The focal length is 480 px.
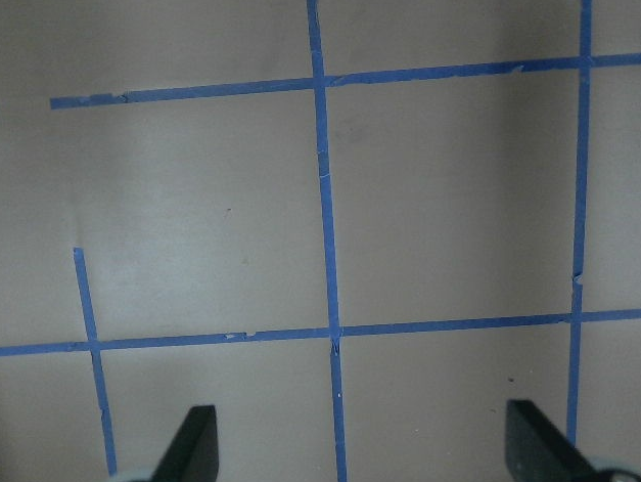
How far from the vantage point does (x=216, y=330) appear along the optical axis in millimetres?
482

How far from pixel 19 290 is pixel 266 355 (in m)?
0.257

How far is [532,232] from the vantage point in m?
0.454

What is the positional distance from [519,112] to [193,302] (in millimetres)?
360

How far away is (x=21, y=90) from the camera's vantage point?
1.446 feet

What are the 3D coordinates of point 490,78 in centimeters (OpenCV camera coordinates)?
(15.3, -14.7, 42.7)

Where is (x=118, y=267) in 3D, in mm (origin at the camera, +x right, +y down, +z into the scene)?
(-200, 26, 472)

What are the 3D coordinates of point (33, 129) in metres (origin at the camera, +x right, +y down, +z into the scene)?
(-0.270, -0.105, 0.447)

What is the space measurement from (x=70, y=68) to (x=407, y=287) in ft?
1.236

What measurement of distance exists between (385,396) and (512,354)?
13.5 cm

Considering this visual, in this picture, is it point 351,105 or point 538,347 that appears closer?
point 351,105

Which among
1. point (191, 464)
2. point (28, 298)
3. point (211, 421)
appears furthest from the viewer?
point (28, 298)

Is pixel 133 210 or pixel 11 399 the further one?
pixel 11 399

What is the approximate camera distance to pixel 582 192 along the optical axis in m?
0.445

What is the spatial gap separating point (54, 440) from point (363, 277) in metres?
0.378

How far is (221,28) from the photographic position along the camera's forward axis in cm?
42.6

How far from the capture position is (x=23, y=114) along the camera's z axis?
445mm

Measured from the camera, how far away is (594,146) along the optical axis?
436mm

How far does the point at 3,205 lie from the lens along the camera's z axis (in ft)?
1.517

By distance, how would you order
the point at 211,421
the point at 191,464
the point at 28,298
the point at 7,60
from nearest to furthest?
1. the point at 191,464
2. the point at 211,421
3. the point at 7,60
4. the point at 28,298

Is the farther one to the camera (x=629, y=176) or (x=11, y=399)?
(x=11, y=399)

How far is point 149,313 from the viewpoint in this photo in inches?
18.92

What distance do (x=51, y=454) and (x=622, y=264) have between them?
62.4 cm
